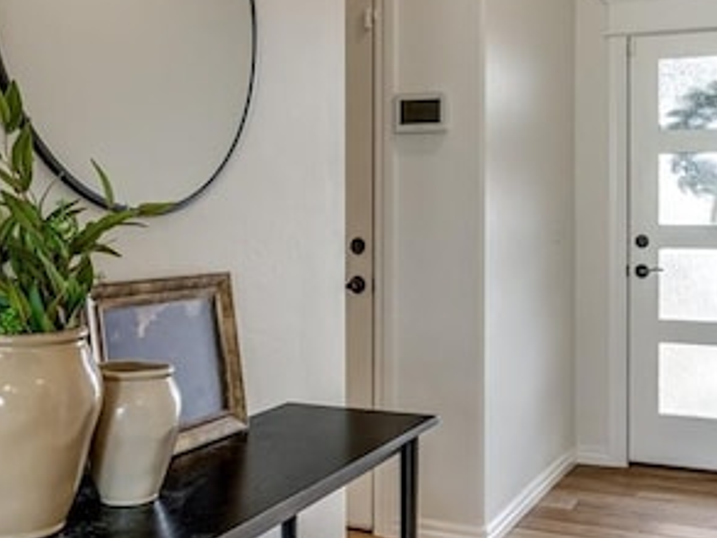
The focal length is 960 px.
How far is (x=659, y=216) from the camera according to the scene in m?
4.19

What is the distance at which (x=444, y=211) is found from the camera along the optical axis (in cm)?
331

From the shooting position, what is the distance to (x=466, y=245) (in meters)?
3.27

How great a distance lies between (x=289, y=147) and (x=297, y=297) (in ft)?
1.05

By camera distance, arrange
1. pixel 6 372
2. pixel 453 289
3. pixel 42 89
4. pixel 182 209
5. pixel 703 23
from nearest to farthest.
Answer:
pixel 6 372 → pixel 42 89 → pixel 182 209 → pixel 453 289 → pixel 703 23

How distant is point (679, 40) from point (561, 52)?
52 centimetres

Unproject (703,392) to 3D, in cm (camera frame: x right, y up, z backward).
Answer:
(151, -54, -416)

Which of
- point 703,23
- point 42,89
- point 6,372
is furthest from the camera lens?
point 703,23

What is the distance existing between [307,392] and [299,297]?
21 cm

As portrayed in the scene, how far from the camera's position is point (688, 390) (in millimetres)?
4188

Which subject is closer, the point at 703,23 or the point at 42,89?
the point at 42,89

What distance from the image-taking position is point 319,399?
2175 mm

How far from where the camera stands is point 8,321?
1199mm

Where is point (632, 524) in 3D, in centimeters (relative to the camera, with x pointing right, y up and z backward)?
(101, -94, -353)

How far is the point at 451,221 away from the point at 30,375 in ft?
7.46

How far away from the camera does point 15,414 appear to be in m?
1.15

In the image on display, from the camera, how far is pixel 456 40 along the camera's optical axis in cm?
325

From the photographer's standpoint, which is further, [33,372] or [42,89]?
[42,89]

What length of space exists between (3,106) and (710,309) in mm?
3508

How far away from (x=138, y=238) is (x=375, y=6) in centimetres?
200

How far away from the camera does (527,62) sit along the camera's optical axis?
12.0 feet

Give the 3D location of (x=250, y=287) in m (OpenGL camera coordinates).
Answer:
(-0.21, -0.04, -1.93)

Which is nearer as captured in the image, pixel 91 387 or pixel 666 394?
pixel 91 387
